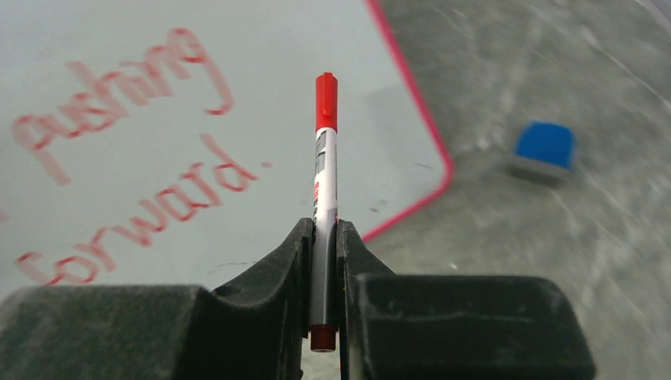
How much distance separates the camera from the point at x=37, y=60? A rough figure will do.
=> approximately 21 centimetres
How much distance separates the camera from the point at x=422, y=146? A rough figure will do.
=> approximately 28 centimetres
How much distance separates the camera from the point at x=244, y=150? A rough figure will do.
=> approximately 26 centimetres
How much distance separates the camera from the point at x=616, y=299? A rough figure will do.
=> approximately 25 centimetres
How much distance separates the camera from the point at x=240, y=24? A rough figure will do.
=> approximately 23 centimetres
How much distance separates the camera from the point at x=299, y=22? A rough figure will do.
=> approximately 23 centimetres
